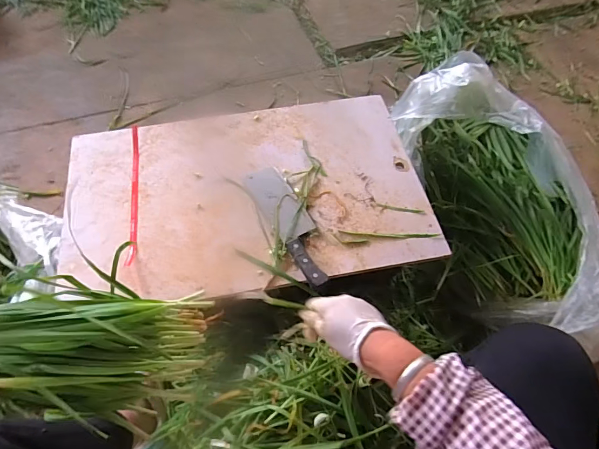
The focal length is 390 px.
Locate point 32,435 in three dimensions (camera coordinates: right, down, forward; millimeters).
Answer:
(-317, 249, 450)

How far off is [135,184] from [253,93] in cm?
74.2

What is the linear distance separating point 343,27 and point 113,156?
1.207 meters

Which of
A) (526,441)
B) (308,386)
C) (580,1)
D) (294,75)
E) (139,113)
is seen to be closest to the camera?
(526,441)

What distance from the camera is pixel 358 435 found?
0.583 meters

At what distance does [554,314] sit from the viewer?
0.761m

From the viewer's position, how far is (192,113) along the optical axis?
126.9 centimetres

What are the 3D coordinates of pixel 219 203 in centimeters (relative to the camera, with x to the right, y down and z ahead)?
(-15.4, -4.1, 73.2)

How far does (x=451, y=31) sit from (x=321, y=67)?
0.585 m

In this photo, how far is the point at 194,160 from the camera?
2.590 feet

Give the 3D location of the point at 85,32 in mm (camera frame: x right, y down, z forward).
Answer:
(-852, -762, 1516)

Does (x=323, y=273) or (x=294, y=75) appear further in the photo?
(x=294, y=75)

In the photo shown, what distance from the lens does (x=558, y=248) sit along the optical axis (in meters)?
0.828

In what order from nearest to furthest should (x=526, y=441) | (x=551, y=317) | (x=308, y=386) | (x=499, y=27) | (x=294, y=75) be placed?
(x=526, y=441)
(x=308, y=386)
(x=551, y=317)
(x=294, y=75)
(x=499, y=27)

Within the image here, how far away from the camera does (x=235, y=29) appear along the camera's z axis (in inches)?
61.41

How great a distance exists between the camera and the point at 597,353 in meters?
0.893

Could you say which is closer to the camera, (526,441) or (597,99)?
(526,441)

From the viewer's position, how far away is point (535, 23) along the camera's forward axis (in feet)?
5.556

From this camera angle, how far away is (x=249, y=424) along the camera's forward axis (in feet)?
1.896

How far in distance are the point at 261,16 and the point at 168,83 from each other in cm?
53.7

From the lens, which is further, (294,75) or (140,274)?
(294,75)

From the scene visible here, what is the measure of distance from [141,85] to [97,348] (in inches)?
47.83

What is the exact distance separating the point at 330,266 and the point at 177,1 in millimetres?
1521
